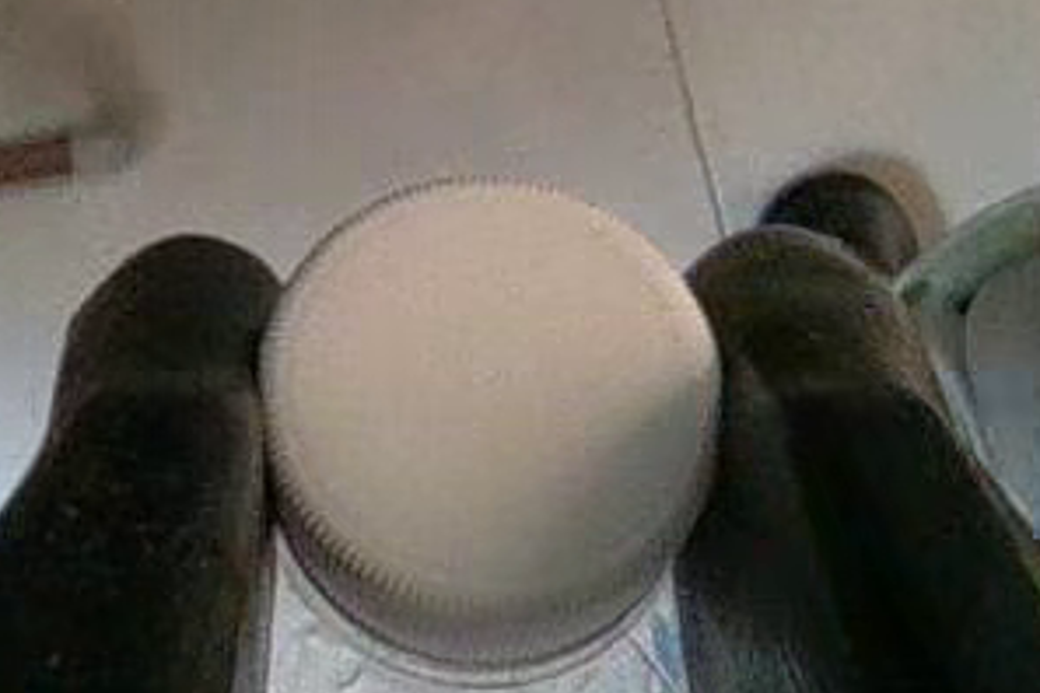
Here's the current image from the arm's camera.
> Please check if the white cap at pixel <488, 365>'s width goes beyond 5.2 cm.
No.
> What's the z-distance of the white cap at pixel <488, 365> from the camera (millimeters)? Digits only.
83
